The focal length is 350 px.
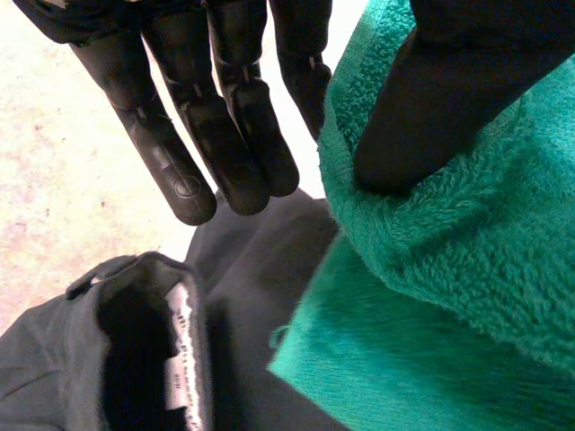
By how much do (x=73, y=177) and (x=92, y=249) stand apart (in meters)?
0.101

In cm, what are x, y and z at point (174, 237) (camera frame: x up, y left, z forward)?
(-2.7, 16.4, 51.0)

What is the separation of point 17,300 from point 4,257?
2.26 inches

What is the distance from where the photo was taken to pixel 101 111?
485 mm

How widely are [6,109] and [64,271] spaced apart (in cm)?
21.4

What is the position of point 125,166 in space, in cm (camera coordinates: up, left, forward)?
(7.5, 23.4, 50.5)

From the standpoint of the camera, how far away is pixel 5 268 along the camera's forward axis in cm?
43.8

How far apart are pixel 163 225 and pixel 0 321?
0.230 meters

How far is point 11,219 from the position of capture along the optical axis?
1.437ft

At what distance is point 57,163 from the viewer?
0.461 m

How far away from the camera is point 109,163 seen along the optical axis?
1.619 feet

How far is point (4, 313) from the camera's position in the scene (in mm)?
439

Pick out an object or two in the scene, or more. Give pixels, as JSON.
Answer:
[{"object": "dark clothes", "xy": [117, 360]}]

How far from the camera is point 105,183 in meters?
0.492

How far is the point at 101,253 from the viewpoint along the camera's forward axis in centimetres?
49.4
